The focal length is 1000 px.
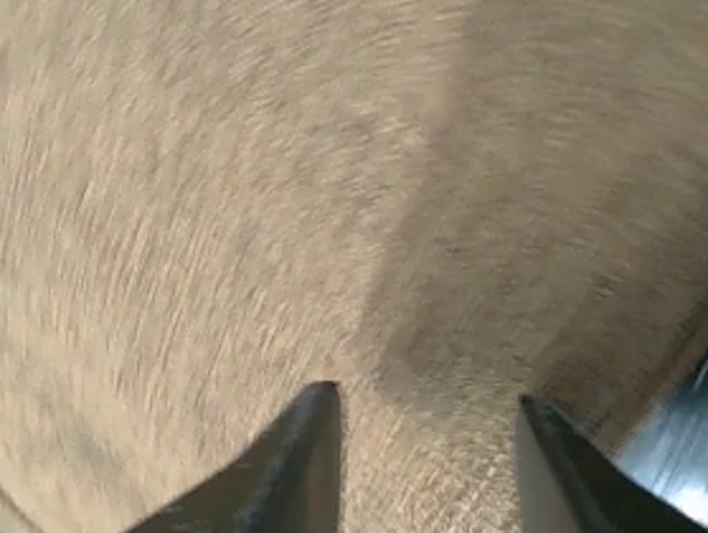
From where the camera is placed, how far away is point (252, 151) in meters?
0.15

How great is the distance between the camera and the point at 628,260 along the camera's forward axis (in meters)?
0.13

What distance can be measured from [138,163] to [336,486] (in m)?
0.07

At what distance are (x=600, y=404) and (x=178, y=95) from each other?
0.08m

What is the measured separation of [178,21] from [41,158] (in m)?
0.05

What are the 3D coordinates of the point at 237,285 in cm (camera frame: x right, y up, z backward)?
(-2.0, -0.3, -17.1)

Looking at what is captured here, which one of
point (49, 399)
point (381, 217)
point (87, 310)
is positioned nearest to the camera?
point (381, 217)

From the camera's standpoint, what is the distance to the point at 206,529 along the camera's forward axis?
9.3cm

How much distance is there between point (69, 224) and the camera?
189 mm

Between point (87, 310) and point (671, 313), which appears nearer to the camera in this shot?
point (671, 313)

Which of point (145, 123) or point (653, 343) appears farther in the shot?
point (145, 123)

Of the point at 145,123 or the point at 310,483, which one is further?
the point at 145,123

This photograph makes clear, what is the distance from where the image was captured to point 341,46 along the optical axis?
0.14 metres

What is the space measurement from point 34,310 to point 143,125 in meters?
0.06

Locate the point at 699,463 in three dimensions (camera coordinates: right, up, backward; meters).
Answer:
(0.049, -0.028, -0.138)

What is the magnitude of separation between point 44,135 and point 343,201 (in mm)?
63

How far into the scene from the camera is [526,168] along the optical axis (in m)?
0.13

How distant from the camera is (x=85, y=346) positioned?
20.5 centimetres

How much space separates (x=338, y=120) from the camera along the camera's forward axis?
0.14 meters

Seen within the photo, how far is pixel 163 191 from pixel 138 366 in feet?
0.14

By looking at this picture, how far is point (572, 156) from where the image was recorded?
4.94 inches

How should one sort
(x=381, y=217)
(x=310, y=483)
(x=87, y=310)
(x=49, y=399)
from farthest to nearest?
(x=49, y=399), (x=87, y=310), (x=381, y=217), (x=310, y=483)

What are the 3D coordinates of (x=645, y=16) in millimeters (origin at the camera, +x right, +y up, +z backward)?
(34, 29, -112)
